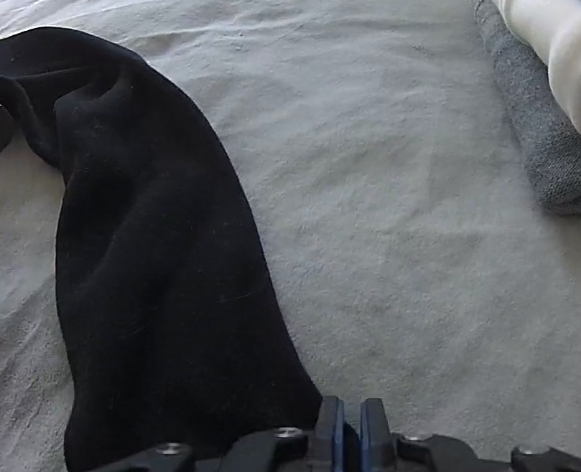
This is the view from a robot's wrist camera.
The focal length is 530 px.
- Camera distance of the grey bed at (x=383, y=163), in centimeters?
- From the lens, the grey bed at (x=383, y=163) is about 24.5 cm away.
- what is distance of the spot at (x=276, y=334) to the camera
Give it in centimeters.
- In this image, the depth of the spot at (x=276, y=334) is roughly 16.6 cm.
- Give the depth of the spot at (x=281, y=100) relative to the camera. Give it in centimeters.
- In this image, the depth of the spot at (x=281, y=100) is roughly 28.9 cm.
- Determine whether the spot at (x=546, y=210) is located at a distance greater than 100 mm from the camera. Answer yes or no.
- Yes
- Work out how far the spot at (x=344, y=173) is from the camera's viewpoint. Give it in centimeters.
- Seen from the camera, the spot at (x=344, y=173) lies at a depth of 24.2 cm.
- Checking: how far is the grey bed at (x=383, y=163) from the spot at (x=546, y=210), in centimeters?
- The real-world distance between the grey bed at (x=383, y=163) and the spot at (x=546, y=210) is approximately 7.8 cm.
